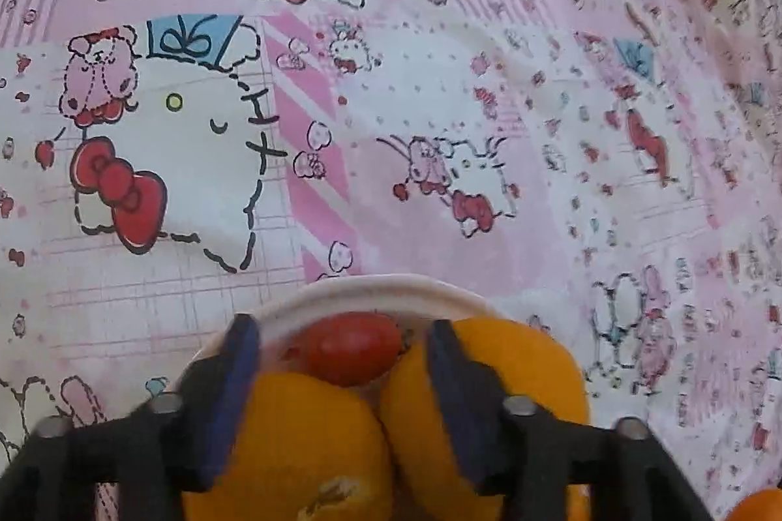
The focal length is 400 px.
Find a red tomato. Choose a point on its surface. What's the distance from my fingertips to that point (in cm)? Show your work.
Where the fingertips would meet: pixel (340, 330), depth ~ 13.1 cm
Red tomato: pixel (347, 350), depth ~ 13.9 cm
Ahead = object depth - fingertip depth = 13.9 - 13.1 = 0.8 cm
Right of the fingertips ~ 0.2 cm
Down from the fingertips ~ 1.0 cm
Distance = sqrt(ahead**2 + right**2 + down**2) = sqrt(0.8**2 + 0.2**2 + 1.0**2) = 1.3 cm
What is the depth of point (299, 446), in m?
0.100
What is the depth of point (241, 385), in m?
0.092
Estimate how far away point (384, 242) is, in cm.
17.9
